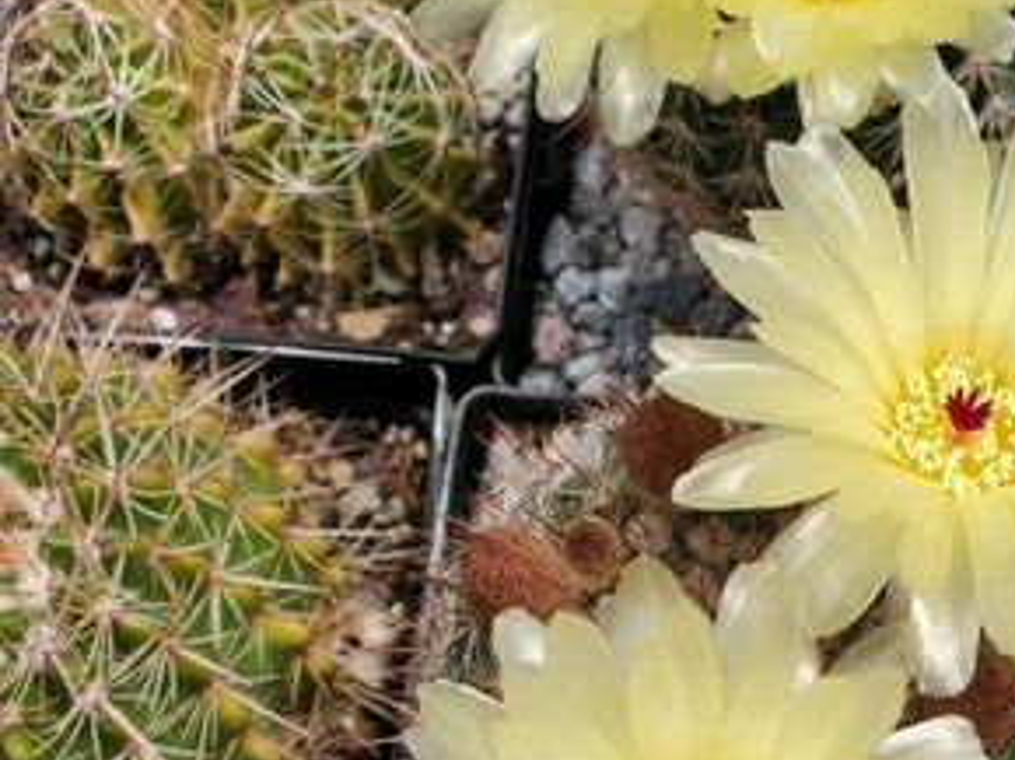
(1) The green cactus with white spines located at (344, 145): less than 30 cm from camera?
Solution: No
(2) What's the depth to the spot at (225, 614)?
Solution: In this image, the depth of the spot at (225, 614) is roughly 55.6 cm.
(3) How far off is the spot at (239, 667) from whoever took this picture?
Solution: The distance between the lens and the spot at (239, 667) is 55.8 cm.
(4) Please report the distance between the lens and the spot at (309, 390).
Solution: The estimated depth of the spot at (309, 390) from the camera is 61.7 cm.
